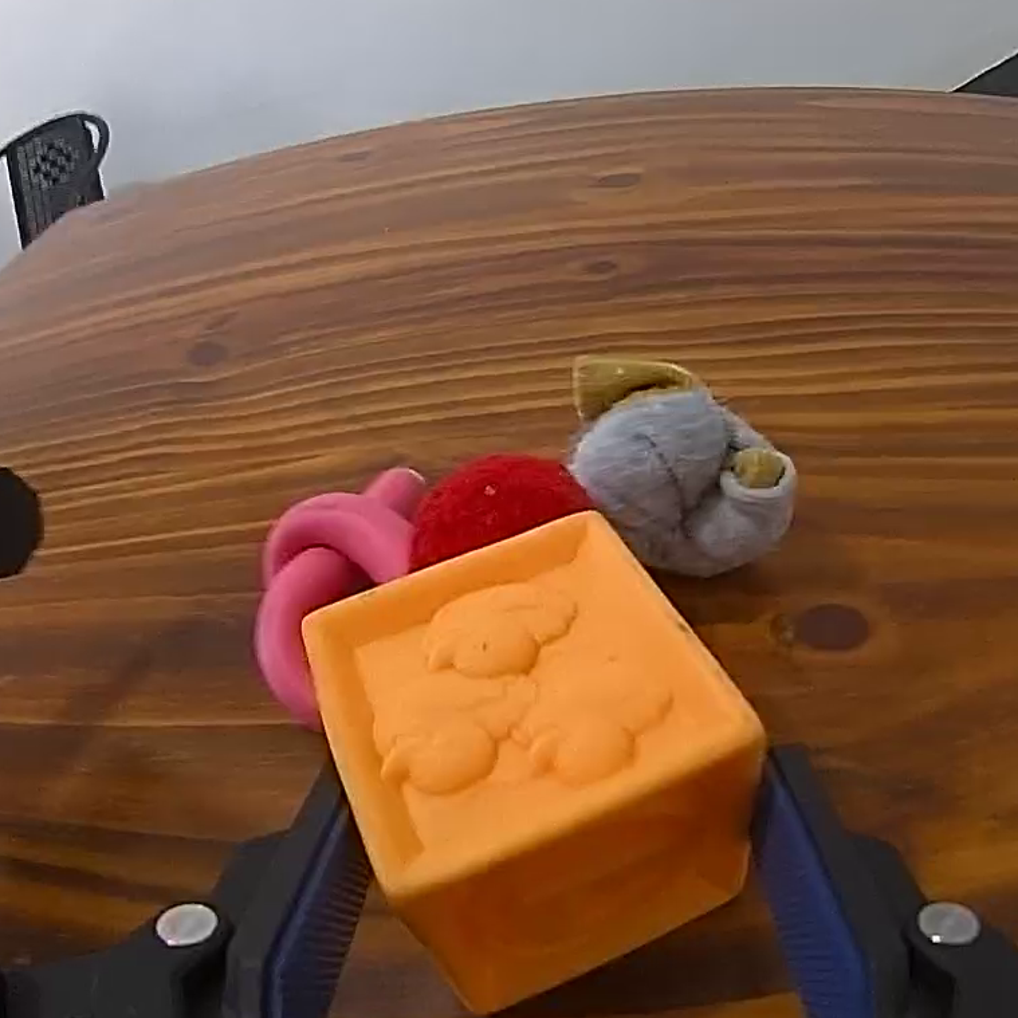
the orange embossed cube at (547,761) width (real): 2.0 inches
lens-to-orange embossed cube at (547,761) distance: 4.1 inches
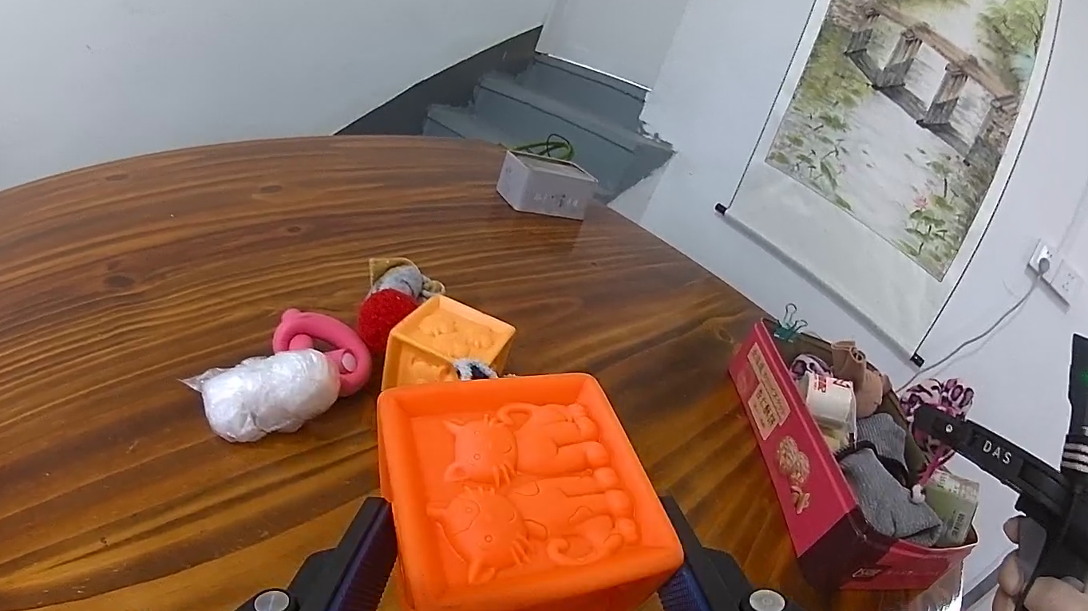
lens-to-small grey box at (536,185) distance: 22.8 inches
